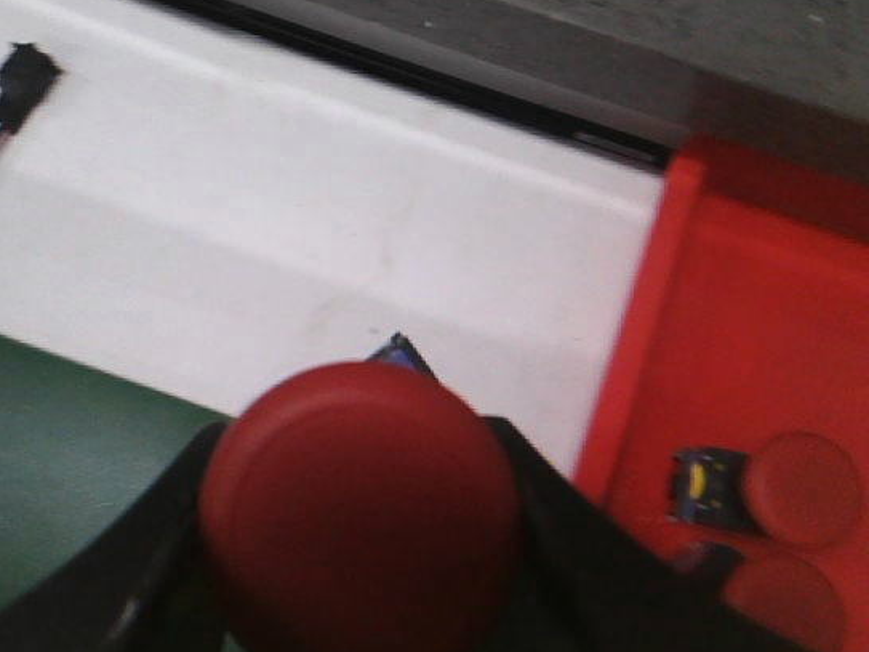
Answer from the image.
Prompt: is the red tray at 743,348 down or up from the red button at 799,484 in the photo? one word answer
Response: up

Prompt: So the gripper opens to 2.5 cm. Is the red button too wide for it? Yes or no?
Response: Yes.

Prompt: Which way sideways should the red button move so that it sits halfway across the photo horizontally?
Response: left

